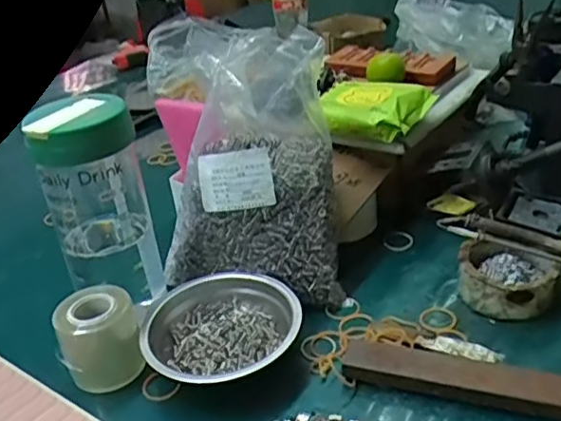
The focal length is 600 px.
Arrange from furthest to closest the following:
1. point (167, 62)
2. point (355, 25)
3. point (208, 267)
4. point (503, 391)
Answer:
point (355, 25), point (167, 62), point (208, 267), point (503, 391)

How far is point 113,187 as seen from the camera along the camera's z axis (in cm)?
54.8

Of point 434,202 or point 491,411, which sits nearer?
point 491,411

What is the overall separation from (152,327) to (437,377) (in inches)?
9.13

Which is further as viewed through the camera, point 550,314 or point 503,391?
point 550,314

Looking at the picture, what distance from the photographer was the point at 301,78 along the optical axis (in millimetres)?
563

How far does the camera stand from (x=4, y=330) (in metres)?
0.589

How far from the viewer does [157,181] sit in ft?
2.995

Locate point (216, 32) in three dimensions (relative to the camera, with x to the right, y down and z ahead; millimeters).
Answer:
(-126, -351, 1195)

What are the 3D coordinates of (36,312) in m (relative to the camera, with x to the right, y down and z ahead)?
(-0.244, 0.102, 0.605)

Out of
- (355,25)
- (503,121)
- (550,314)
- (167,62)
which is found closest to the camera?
(550,314)

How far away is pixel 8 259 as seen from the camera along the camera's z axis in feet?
2.239

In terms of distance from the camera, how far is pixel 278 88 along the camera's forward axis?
0.549 meters

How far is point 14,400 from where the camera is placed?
0.436 m

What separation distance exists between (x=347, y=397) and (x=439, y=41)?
0.569 metres

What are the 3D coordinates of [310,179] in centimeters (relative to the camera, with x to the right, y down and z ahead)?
(2.8, -2.8, 54.8)

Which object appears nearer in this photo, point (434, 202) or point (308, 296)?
point (308, 296)

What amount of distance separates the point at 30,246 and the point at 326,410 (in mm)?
415

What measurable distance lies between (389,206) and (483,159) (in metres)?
0.109

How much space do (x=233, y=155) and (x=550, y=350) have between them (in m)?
0.303

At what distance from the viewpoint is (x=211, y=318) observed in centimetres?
53.2

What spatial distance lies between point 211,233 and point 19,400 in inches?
8.19

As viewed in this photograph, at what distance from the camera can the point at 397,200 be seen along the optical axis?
66.0 cm
